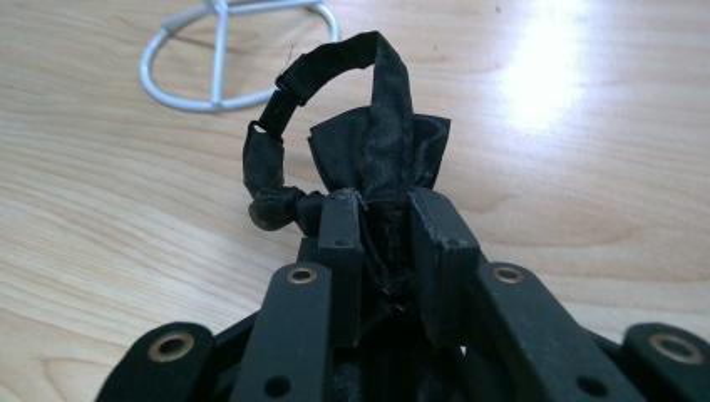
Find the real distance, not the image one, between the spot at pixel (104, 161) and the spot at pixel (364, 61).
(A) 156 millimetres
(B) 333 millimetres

A

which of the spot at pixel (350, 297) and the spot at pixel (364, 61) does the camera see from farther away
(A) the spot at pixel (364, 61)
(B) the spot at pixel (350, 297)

A

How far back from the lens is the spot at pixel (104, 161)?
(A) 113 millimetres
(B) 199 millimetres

B

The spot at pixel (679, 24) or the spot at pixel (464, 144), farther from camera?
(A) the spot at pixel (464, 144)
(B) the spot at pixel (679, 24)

B

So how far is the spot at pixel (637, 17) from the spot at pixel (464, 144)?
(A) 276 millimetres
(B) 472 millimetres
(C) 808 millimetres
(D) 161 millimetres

D

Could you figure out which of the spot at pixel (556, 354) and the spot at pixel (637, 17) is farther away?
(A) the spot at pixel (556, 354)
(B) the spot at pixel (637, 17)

B

